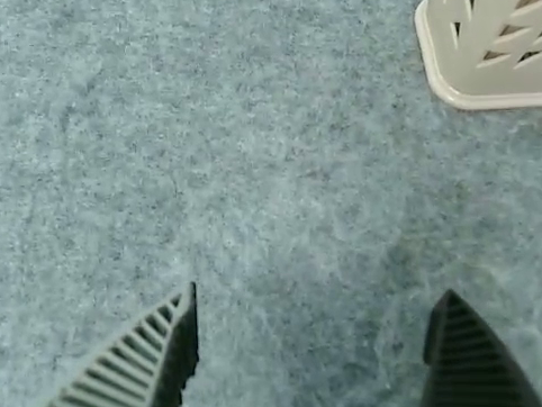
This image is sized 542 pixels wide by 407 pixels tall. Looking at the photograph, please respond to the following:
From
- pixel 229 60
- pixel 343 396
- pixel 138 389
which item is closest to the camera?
pixel 138 389

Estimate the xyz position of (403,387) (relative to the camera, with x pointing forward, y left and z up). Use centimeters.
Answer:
(19.2, -5.0, -6.9)

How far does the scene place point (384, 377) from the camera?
193mm

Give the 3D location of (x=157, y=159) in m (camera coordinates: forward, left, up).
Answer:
(0.224, 0.050, 0.020)

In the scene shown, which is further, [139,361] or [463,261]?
[463,261]

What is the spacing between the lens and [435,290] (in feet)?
0.672

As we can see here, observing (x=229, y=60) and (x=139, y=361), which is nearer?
(x=139, y=361)

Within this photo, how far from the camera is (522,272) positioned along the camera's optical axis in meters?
0.207

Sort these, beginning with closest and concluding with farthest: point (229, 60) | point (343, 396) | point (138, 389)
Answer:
point (138, 389) < point (343, 396) < point (229, 60)

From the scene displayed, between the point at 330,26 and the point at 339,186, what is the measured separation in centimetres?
8.2

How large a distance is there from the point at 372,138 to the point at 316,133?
25mm

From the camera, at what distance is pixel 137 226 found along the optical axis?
213 millimetres

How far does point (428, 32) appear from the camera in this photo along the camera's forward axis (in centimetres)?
24.4

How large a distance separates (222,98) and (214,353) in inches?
4.49

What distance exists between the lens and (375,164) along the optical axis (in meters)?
0.224

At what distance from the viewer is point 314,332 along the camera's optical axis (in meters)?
0.199

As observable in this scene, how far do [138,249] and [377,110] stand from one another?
12.2 cm

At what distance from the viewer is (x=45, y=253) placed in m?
0.209

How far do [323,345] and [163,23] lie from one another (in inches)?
6.64

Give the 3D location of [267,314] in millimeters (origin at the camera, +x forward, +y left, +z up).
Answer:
(201, 2, -44)

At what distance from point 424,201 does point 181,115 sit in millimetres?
114

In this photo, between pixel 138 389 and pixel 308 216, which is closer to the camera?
pixel 138 389

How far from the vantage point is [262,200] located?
21.8cm
